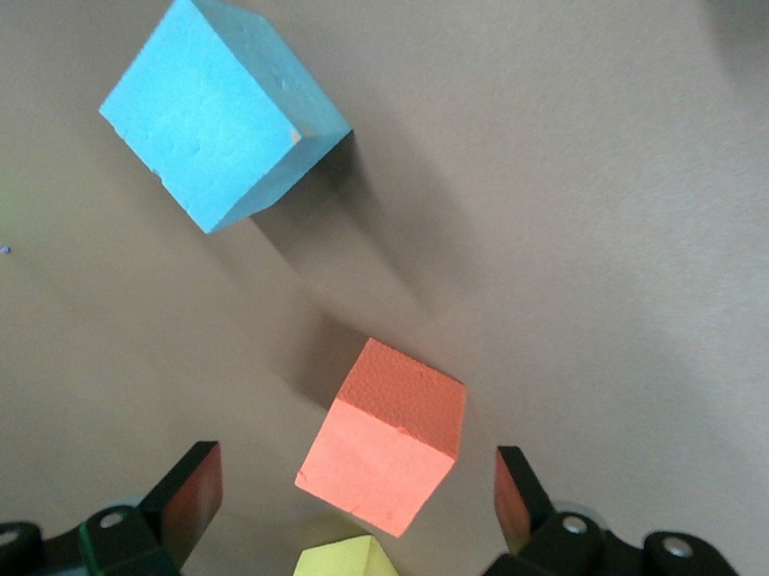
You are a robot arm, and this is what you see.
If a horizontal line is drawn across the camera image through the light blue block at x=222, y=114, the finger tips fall below it.
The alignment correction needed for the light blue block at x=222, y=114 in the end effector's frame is 49 millimetres to the left and 126 millimetres up.
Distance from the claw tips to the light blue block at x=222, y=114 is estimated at 136 millimetres.
